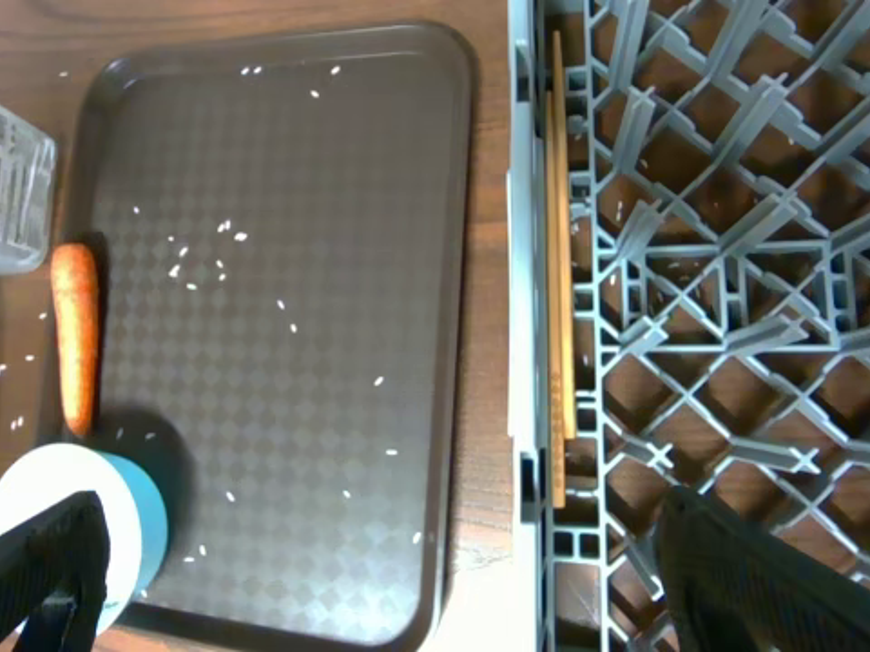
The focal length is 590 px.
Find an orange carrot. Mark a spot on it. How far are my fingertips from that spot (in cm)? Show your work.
Where the fingertips would meet: pixel (384, 539), depth ≈ 9.5 cm
Orange carrot: pixel (75, 270), depth ≈ 41.3 cm
Ahead = object depth - fingertip depth = 41.3 - 9.5 = 31.8 cm
Right of the fingertips ≈ -21.9 cm
Down from the fingertips ≈ -7.2 cm
Total distance = √(ahead² + right² + down²) = √(31.8² + (-21.9)² + (-7.2)²) = 39.3 cm
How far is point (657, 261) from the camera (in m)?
0.331
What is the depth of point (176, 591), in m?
0.382
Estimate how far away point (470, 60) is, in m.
0.384
